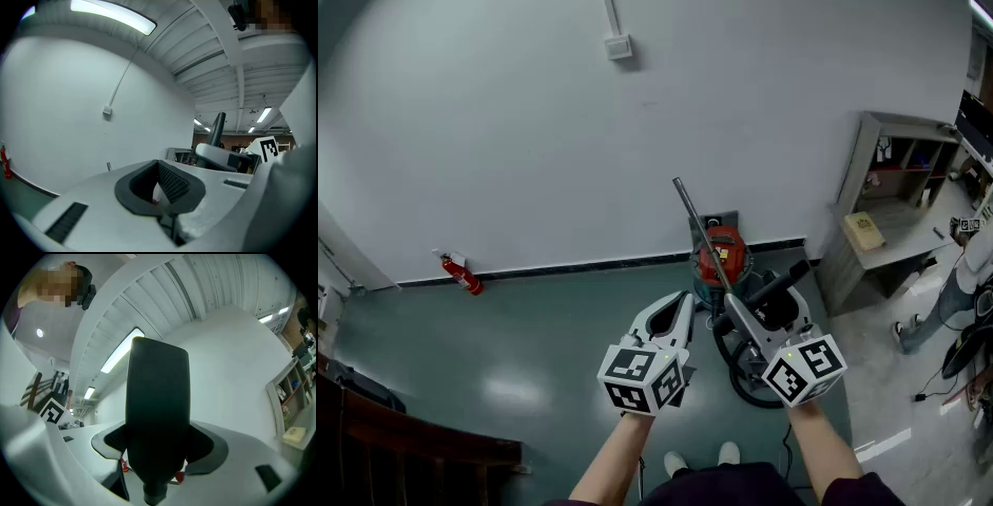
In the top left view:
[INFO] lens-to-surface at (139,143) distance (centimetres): 100.9
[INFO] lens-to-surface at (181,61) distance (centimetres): 115.4
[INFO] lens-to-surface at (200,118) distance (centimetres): 382.4
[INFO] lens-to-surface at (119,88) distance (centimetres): 84.8
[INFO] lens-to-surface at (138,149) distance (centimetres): 99.2
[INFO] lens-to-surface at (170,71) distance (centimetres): 147.2
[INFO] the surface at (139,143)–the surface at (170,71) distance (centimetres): 163.6
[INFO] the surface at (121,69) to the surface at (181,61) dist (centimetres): 111.9
